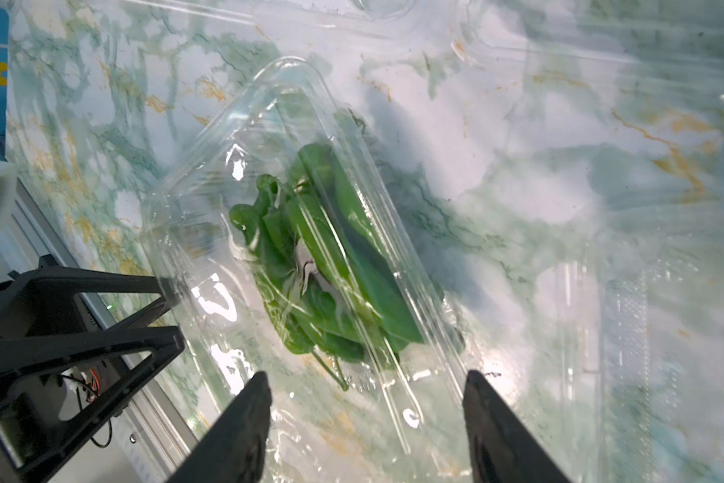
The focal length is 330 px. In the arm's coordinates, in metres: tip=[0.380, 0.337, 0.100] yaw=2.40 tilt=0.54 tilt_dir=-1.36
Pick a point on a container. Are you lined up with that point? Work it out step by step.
Container: at (366, 433)
Where the gripper would land: (429, 283)
Error right in the image ≈ -0.036 m
Error up in the image ≈ -0.098 m
Image right, in the arm's axes = (cos(yaw), sin(yaw)) = (cos(2.40), sin(2.40)) = (-0.737, 0.675)
Image up, in the arm's axes = (-sin(yaw), cos(yaw)) = (-0.675, -0.737)
Move = error right · image right + error up · image up = -0.036 · (-0.737, 0.675) + (-0.098) · (-0.675, -0.737) = (0.093, 0.048) m
New position = tip + move = (0.380, 0.337) + (0.093, 0.048) = (0.473, 0.385) m
Length of the move = √(0.093² + 0.048²) = 0.105 m
Lined up (within 0.02 m)? 0.105 ≥ 0.02, so no
